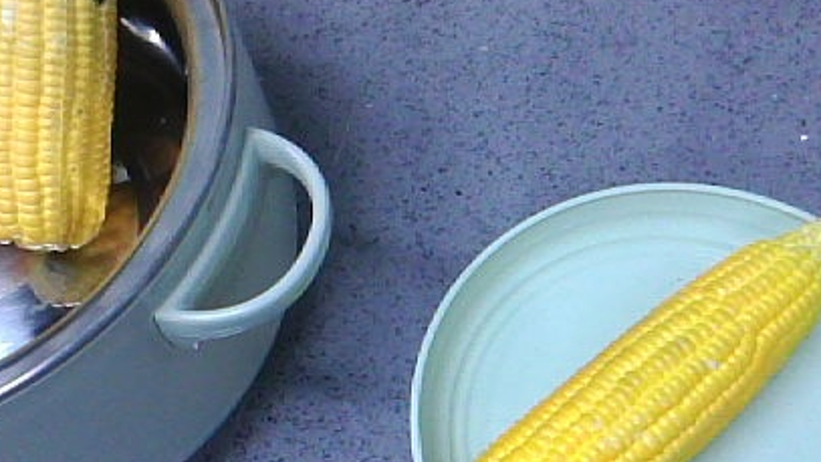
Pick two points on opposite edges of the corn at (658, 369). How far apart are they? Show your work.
True size ≈ 4.6 cm
Edges: (625, 332), (717, 434)
Size in the image = √((717 - 625)² + (434 - 332)²) = 137 px
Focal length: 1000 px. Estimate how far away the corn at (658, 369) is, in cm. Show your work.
Distance from the camera = focal length · true size / size in the image = 1000 · 4.6 / 137 = 33.6 cm
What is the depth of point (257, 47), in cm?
49.5
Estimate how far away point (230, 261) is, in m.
0.319
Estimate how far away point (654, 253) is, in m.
0.408
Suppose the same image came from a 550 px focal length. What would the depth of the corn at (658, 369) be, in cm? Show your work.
Distance from the camera = focal length · true size / size in the image = 550 · 4.6 / 137 = 18.5 cm
